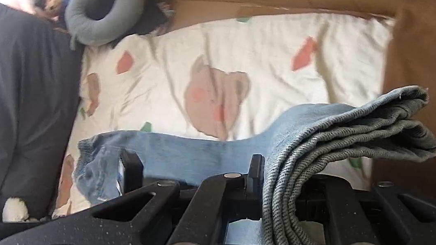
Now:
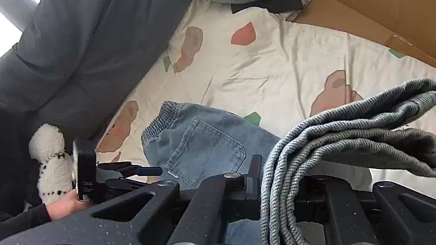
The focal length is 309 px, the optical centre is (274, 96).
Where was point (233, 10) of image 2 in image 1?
[113, 46]
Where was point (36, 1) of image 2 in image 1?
out of view
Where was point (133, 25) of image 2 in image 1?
[45, 91]
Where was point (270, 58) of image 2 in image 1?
[149, 72]
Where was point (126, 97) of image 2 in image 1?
[64, 154]
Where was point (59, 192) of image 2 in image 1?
out of view
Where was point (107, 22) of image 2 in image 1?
[25, 96]
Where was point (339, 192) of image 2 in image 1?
on the gripper
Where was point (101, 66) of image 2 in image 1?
[34, 134]
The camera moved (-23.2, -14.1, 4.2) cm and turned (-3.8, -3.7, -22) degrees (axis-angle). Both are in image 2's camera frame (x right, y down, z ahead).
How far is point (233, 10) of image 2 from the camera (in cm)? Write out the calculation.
Same point in image 1: (113, 46)
Lens distortion: too large to triangulate
Depth by eye ≈ 83.4 cm
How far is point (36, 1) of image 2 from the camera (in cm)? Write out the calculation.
Same point in image 1: out of view, so can't triangulate
Depth by eye ≈ 70.1 cm
